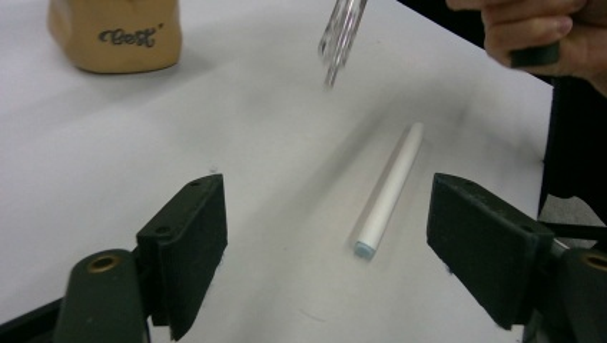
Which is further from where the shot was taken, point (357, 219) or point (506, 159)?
point (506, 159)

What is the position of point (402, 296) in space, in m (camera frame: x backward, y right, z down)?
(-0.182, 0.059, 0.074)

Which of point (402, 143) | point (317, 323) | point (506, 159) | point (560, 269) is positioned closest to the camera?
point (560, 269)

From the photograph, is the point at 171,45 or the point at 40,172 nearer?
the point at 40,172

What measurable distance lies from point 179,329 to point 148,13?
0.202 metres

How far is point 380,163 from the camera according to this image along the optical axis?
248mm

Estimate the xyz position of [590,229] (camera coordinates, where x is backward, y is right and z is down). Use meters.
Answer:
(-1.092, 1.015, 0.204)

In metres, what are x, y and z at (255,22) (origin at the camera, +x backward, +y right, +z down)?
(-0.327, -0.051, -0.158)

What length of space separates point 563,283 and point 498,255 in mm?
14

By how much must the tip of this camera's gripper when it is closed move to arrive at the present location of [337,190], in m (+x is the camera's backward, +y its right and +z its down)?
(-0.104, 0.014, 0.006)

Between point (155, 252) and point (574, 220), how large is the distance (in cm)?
170.9

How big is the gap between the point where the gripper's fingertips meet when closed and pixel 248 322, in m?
0.085

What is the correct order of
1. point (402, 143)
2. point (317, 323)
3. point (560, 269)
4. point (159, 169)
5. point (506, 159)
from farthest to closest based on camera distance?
point (506, 159), point (402, 143), point (159, 169), point (317, 323), point (560, 269)

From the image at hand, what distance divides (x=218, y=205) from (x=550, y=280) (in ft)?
0.271

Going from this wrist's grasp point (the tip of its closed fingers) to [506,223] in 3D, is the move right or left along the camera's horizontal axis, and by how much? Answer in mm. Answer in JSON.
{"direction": "right", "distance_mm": 37}

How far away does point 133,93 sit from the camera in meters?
0.220

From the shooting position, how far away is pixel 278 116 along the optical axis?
0.811ft

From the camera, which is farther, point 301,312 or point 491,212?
point 301,312

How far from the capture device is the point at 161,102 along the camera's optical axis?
222mm

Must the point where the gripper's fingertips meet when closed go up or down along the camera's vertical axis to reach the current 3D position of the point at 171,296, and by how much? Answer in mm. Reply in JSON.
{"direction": "down", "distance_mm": 20}

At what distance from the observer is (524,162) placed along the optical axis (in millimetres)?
308

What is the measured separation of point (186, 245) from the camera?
70mm

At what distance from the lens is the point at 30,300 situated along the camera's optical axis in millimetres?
132

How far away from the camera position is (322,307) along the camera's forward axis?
0.166 meters

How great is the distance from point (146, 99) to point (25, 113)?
0.068 metres

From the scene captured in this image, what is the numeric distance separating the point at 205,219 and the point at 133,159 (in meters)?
0.133

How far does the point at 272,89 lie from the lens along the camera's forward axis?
26.6 centimetres
